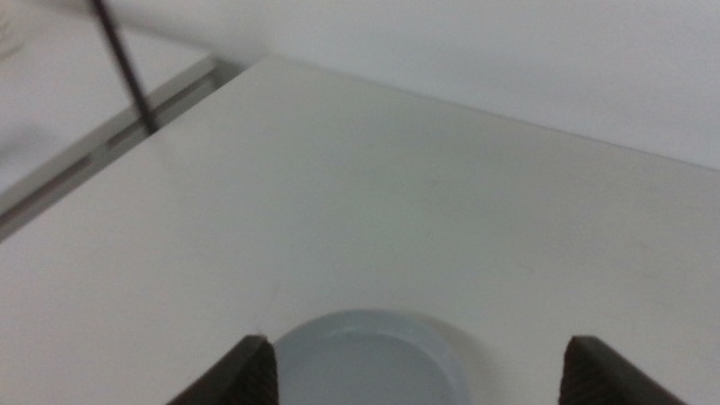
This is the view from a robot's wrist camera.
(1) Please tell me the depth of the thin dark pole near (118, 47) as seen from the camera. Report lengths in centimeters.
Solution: 77.8 cm
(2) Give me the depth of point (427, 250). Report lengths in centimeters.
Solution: 60.0 cm
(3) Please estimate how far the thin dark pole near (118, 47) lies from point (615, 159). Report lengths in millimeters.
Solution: 595 mm
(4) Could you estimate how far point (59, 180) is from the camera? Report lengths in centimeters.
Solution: 84.5 cm
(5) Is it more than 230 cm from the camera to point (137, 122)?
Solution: No
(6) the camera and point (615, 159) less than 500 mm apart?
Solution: No
